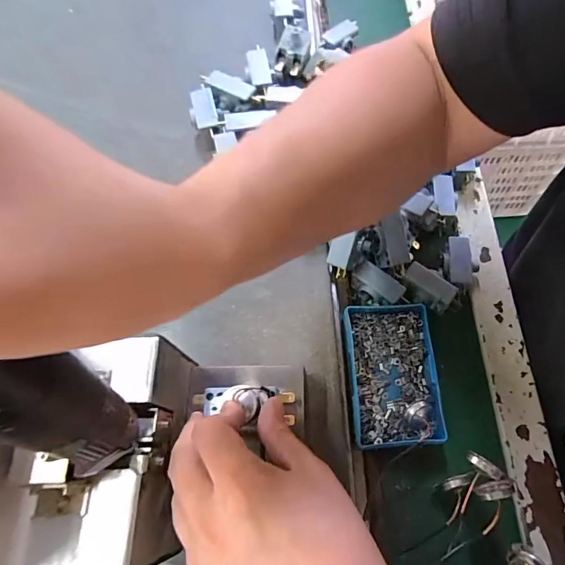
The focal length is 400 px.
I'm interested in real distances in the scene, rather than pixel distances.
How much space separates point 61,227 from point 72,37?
1.602 ft

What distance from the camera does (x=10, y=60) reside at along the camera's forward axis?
484 millimetres

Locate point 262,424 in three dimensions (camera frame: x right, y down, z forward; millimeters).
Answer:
(-10, 86, 232)

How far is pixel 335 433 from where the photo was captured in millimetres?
286

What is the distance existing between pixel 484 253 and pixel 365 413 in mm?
194

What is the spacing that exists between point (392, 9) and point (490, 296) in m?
0.51

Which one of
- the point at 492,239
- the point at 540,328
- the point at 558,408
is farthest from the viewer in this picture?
the point at 492,239

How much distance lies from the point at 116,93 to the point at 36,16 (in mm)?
142

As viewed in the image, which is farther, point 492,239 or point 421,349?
point 492,239

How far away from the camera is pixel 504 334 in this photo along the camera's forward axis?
327mm

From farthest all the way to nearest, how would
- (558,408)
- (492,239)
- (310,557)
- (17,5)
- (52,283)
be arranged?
(17,5)
(492,239)
(558,408)
(310,557)
(52,283)

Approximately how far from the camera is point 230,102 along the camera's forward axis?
40.7cm

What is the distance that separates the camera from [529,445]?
0.28 metres

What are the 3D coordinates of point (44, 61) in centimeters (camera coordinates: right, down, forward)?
(-23.2, -21.6, 47.9)

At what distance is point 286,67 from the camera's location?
42.7 centimetres

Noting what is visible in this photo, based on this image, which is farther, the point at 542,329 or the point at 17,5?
the point at 17,5

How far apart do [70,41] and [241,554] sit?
0.52 meters

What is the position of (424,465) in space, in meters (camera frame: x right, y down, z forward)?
(0.116, 0.150, 0.295)

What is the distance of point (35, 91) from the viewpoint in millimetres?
467

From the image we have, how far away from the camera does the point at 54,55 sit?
48.0 centimetres

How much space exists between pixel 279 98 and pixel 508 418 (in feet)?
1.14

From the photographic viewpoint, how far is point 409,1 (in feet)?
1.73

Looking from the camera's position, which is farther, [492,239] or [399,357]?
[492,239]
